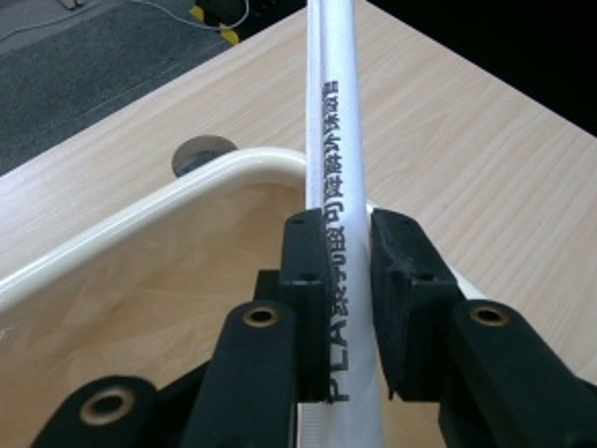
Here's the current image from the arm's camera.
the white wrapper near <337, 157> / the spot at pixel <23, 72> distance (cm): 148.2
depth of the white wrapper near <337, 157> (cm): 11.9
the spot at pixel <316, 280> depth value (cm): 7.9
